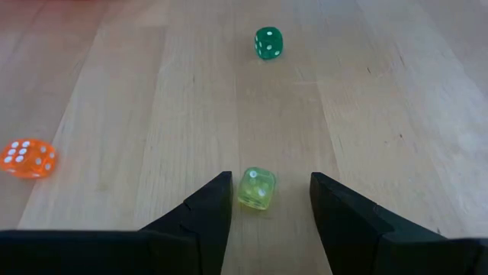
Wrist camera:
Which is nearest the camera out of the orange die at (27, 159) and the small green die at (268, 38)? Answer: the orange die
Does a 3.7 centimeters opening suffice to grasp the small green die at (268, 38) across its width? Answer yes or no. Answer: yes
